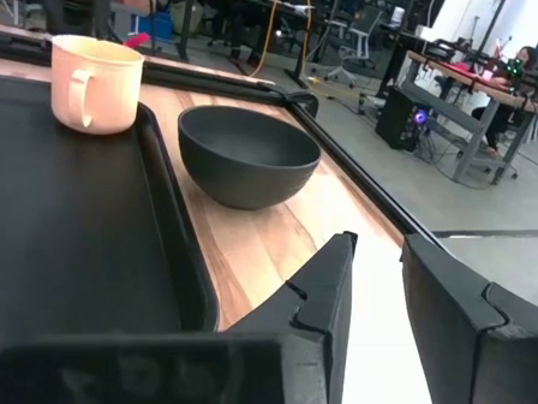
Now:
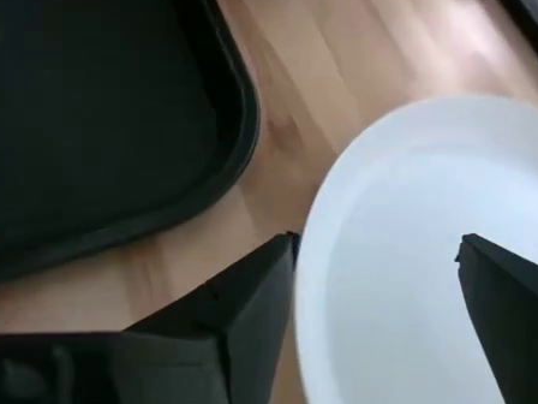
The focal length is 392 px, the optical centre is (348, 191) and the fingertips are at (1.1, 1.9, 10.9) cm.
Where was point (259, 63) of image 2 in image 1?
[223, 286]
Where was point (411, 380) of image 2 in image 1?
out of view
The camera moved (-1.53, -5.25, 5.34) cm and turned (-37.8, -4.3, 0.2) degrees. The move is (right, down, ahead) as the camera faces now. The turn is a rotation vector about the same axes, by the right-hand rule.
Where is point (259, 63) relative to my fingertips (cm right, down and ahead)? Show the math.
In image 1: (223, 286)
Lens distortion: small
Corrected for the turn = (223, 286) rotated by (37.8, 4.3, -0.2) degrees = (249, 16)
Shift in y = 16 - 63 = -47 px
Pixels from centre = 16 - 191 = -175 px
Depth = (focal length × move down - pixels from centre × move ahead) / shift = (392 × (-5.25) - (-175) × 5.34) / (-47) = (-2058 - (-934.5)) / (-47) = -1123.5 / (-47) = 23.9 cm
Right of the camera = (x - centre x) × depth / focal length = (259 - 348) × 23.9 / 392 = -5.4 cm
Down from the camera = (y - centre y) × depth / focal length = (63 - 191) × 23.9 / 392 = -7.8 cm
Offset = (right, down, depth) - fingertips = (-5.4, -7.8, 23.9) - (1.1, 1.9, 10.9) = (-6.5, -9.7, 13.0) cm
Between the fingers? no
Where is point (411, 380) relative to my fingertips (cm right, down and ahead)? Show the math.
In image 1: out of view, so can't triangulate
Estimated depth ≈ 18.5 cm
Right of the camera = (x - centre x) × depth / focal length = (411 - 348) × 18.5 / 392 = 3.0 cm
Down from the camera = (y - centre y) × depth / focal length = (380 - 191) × 18.5 / 392 = 8.9 cm
Offset = (right, down, depth) - fingertips = (3.0, 8.9, 18.5) - (1.1, 1.9, 10.9) = (1.9, 7.0, 7.6) cm
Between the fingers? no
